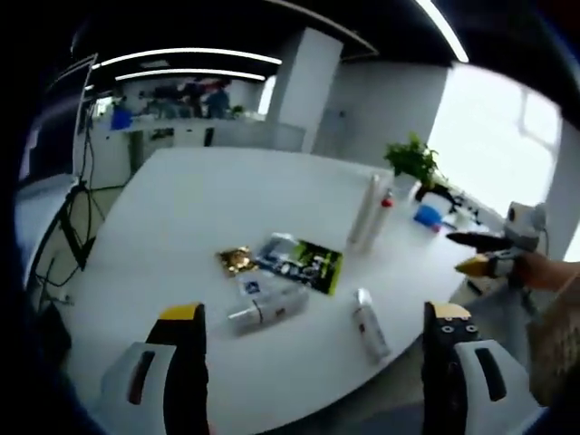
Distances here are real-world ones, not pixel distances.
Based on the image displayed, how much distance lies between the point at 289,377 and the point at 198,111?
453.8 cm

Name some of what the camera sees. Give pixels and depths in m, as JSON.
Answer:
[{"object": "sachet", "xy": [304, 261], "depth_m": 0.356}, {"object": "tube", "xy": [365, 210], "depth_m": 0.363}, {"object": "crumpled gold wrapper", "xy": [237, 260], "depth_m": 0.314}]

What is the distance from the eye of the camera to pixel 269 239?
0.389m

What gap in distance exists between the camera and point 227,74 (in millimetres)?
3764

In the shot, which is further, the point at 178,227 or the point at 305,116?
the point at 305,116

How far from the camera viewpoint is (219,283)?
0.870 feet

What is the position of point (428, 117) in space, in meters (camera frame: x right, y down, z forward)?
(1.555, -1.373, 1.862)

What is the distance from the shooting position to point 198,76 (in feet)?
10.851

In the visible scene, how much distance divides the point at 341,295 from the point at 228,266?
19.5 cm

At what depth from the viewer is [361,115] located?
2682 millimetres

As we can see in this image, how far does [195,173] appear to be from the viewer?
58.7 centimetres

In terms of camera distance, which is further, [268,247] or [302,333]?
[268,247]

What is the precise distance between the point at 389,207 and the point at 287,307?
292 millimetres

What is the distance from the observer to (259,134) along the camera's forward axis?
1.182 metres

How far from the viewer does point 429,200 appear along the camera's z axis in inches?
27.83

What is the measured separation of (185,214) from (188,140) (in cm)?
196.0

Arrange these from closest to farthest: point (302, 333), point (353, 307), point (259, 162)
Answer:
1. point (302, 333)
2. point (353, 307)
3. point (259, 162)

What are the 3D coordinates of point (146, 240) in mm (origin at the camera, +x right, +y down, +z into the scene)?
(-316, 34, 275)
